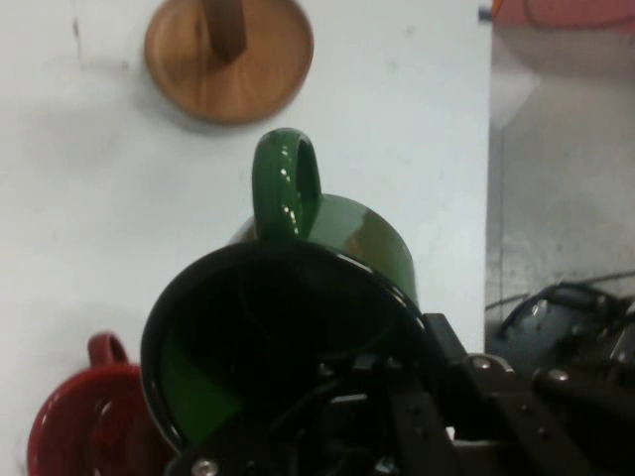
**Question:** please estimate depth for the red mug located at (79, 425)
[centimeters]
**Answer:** It's about 42.3 cm away.

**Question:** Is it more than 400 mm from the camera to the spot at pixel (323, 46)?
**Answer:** yep

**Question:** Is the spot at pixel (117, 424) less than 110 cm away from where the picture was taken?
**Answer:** yep

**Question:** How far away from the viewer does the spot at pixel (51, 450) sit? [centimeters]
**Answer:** Estimated at 38.4 cm.

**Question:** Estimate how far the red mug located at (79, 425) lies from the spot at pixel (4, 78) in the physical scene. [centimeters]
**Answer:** Estimated: 31.6 cm.

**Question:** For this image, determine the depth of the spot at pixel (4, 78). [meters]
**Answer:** The camera is 0.537 m from the spot at pixel (4, 78).

